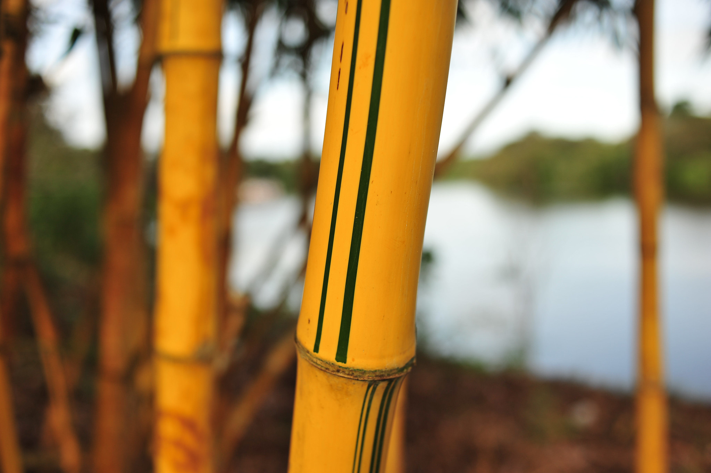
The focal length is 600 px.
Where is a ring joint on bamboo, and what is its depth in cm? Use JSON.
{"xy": [353, 371], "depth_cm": 44.8}
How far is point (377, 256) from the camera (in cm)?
44.0
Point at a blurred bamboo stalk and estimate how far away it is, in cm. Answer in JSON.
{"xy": [52, 371], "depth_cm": 106.6}
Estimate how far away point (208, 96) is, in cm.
58.2
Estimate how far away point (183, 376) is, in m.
0.62
